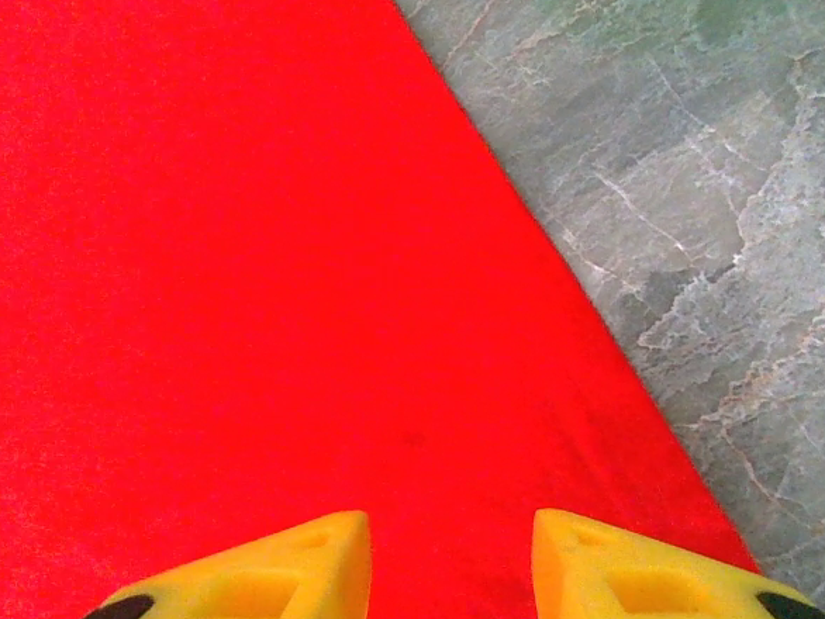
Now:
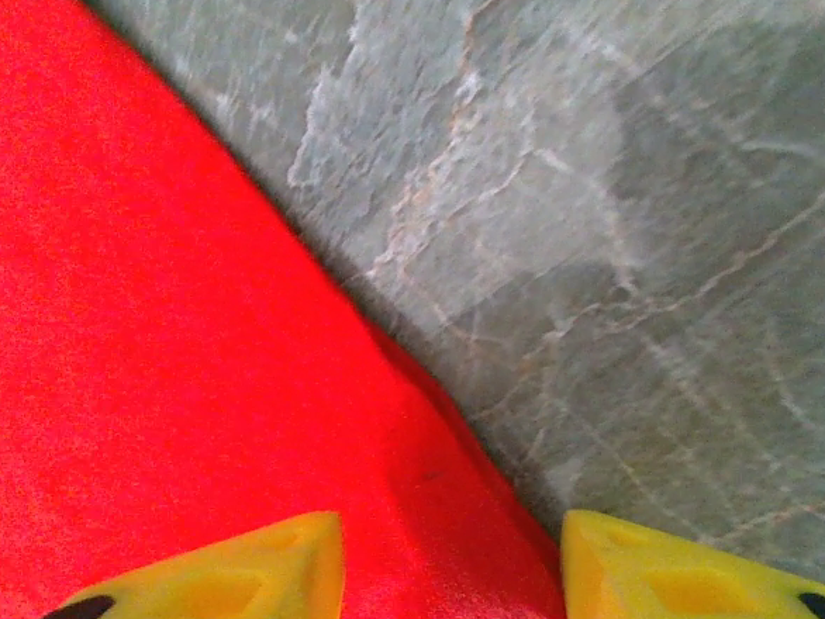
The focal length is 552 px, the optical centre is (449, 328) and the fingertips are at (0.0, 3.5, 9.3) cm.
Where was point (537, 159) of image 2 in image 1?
out of view
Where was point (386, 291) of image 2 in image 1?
[703, 443]
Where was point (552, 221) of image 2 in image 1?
out of view
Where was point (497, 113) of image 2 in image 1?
out of view
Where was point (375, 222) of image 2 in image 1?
[710, 390]
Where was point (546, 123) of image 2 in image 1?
out of view
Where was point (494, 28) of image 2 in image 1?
out of view
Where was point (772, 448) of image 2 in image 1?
out of view
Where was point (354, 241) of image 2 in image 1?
[686, 398]
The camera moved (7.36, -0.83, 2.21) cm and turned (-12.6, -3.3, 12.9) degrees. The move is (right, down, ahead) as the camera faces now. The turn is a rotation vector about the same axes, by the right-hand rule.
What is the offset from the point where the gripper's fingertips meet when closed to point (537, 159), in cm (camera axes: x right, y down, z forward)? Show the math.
In image 1: out of view, so can't triangulate
Depth by eye ≈ 7.7 cm
Right of the camera = (x - centre x) · depth / focal length = (537 - 449) · 7.7 / 552 = 1.2 cm
Down from the camera = (y - centre y) · depth / focal length = (159 - 328) · 7.7 / 552 = -2.4 cm
Offset = (right, down, depth) - fingertips = (1.2, -2.4, 7.7) - (0.0, 3.5, 9.3) = (1.2, -5.9, -1.6) cm
Is that point where the fingertips would close? no
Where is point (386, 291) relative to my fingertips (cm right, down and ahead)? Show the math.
In image 1: (703, 443)
Lens distortion: small
With the camera's turn undone = (703, 443) rotated by (12.6, 3.3, -12.9) degrees = (746, 259)
Parallax in x = 746 - 386 = 360 px
Pixels from centre = 746 - 449 = 297 px
Depth = (focal length · move right - pixels from centre · move ahead) / parallax = (552 · 7.36 - 297 · 2.21) / 360 = (4062.72 - 656.37) / 360 = 3406.35 / 360 = 9.5 cm
Right of the camera = (x - centre x) · depth / focal length = (386 - 449) · 9.5 / 552 = -1.1 cm
Down from the camera = (y - centre y) · depth / focal length = (291 - 328) · 9.5 / 552 = -0.6 cm
Offset = (right, down, depth) - fingertips = (-1.1, -0.6, 9.5) - (0.0, 3.5, 9.3) = (-1.1, -4.1, 0.2) cm
Is that point where the fingertips would close? no
